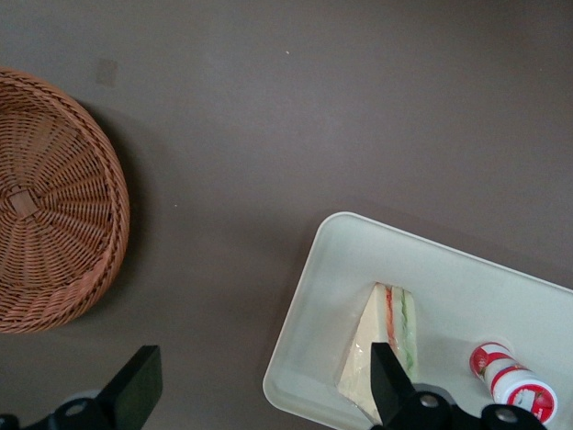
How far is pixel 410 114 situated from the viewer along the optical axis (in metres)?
0.403

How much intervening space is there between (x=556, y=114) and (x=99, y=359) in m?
0.627

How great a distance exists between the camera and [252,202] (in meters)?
0.428

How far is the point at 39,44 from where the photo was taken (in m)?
0.424

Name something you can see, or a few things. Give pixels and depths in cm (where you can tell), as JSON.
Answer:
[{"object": "small white-and-red cup", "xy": [511, 379], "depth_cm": 35.0}, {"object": "cream tray", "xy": [453, 282], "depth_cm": 41.9}, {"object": "sandwich", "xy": [365, 352]}, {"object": "reddish-brown wicker basket", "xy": [49, 204], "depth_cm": 42.7}]

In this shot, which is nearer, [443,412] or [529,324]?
[443,412]

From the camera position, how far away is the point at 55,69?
426 millimetres

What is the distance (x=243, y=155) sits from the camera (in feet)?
1.385

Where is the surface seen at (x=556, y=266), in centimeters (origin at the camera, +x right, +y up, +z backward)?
(31.7, -6.1, -41.1)

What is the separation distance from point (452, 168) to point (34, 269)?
51.8 cm

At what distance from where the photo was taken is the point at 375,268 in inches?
16.69

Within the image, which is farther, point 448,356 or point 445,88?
point 448,356

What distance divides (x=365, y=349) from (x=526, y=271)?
0.213 metres

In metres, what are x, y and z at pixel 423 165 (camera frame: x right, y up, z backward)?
(0.158, 0.057, -0.409)

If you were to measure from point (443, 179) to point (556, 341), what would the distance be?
238mm

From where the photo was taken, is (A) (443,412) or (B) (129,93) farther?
(B) (129,93)

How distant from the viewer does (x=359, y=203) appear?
1.373 feet

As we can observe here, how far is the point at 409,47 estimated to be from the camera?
395 millimetres
